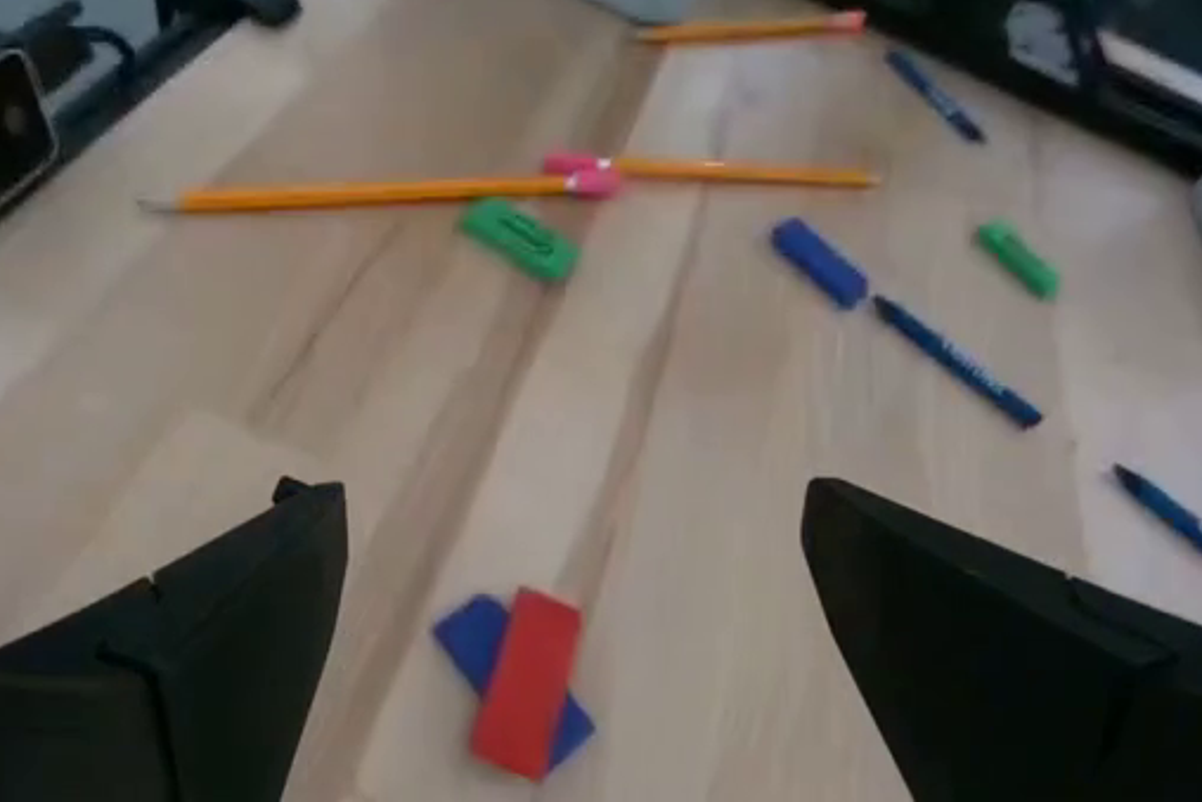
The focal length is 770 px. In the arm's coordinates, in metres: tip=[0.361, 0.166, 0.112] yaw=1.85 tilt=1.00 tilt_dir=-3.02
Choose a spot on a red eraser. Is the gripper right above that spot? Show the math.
Red eraser: pixel (531, 680)
Going straight down, the gripper lands at: (434, 706)
Error right in the image ≈ 0.024 m
Error up in the image ≈ 0.005 m
Image right, in the arm's axes = (cos(yaw), sin(yaw)) = (cos(1.85), sin(1.85)) = (-0.276, 0.961)
Image up, in the arm's axes = (-sin(yaw), cos(yaw)) = (-0.961, -0.276)
Move = error right × image right + error up × image up = 0.024 × (-0.276, 0.961) + 0.005 × (-0.961, -0.276) = (-0.011, 0.022) m
New position = tip + move = (0.361, 0.166) + (-0.011, 0.022) = (0.350, 0.188) m
Distance to move = √((-0.011)² + 0.022²) = 0.025 m
Lined up (within 0.02 m)? 0.025 ≥ 0.02, so no
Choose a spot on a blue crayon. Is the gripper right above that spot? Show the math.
Blue crayon: pixel (900, 318)
Going straight down, the gripper lands at: (434, 706)
Error right in the image ≈ 0.203 m
Error up in the image ≈ 0.175 m
Image right, in the arm's axes = (cos(yaw), sin(yaw)) = (cos(1.85), sin(1.85)) = (-0.276, 0.961)
Image up, in the arm's axes = (-sin(yaw), cos(yaw)) = (-0.961, -0.276)
Move = error right × image right + error up × image up = 0.203 × (-0.276, 0.961) + 0.175 × (-0.961, -0.276) = (-0.224, 0.147) m
New position = tip + move = (0.361, 0.166) + (-0.224, 0.147) = (0.137, 0.313) m
Distance to move = √((-0.224)² + 0.147²) = 0.268 m
Lined up (within 0.02 m)? 0.268 ≥ 0.02, so no
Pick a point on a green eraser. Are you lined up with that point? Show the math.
Green eraser: pixel (531, 244)
Going straight down, the gripper lands at: (434, 706)
Error right in the image ≈ 0.029 m
Error up in the image ≈ 0.174 m
Image right, in the arm's axes = (cos(yaw), sin(yaw)) = (cos(1.85), sin(1.85)) = (-0.276, 0.961)
Image up, in the arm's axes = (-sin(yaw), cos(yaw)) = (-0.961, -0.276)
Move = error right × image right + error up × image up = 0.029 × (-0.276, 0.961) + 0.174 × (-0.961, -0.276) = (-0.175, -0.020) m
New position = tip + move = (0.361, 0.166) + (-0.175, -0.020) = (0.186, 0.146) m
Distance to move = √((-0.175)² + (-0.020)²) = 0.176 m
Lined up (within 0.02 m)? 0.176 ≥ 0.02, so no
